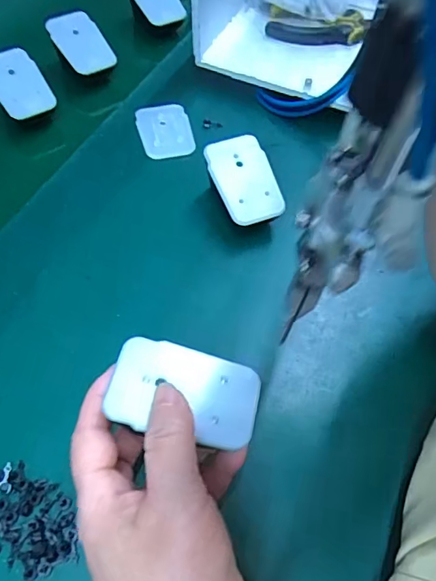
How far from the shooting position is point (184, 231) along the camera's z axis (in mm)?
394

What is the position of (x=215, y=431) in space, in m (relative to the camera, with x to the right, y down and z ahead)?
(-0.001, 0.065, 0.225)

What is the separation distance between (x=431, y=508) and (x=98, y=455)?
0.506 ft

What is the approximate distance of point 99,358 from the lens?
32.5cm

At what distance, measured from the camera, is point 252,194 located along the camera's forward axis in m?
0.368

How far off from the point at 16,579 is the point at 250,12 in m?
0.525

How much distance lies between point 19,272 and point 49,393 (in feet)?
0.320

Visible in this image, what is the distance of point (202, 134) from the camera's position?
1.491 ft

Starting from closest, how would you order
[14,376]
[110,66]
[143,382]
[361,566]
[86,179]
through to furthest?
[143,382] < [361,566] < [14,376] < [86,179] < [110,66]

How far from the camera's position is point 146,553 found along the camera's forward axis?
17.6 cm

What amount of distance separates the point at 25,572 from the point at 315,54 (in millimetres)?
499

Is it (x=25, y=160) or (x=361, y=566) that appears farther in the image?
(x=25, y=160)

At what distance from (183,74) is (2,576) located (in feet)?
1.398

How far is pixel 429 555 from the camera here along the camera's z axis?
21.7 centimetres

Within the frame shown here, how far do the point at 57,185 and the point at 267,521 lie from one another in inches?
11.92

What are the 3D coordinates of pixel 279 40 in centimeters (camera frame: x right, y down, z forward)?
(6.1, -24.8, 49.6)

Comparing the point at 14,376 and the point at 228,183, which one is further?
the point at 228,183

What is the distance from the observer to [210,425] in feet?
0.741

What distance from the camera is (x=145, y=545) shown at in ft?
0.583

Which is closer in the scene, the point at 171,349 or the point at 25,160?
the point at 171,349

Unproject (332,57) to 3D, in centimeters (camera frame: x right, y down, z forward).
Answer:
(11.5, -23.5, 50.3)

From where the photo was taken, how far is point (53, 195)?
0.403 meters

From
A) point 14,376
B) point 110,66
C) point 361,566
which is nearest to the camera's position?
point 361,566
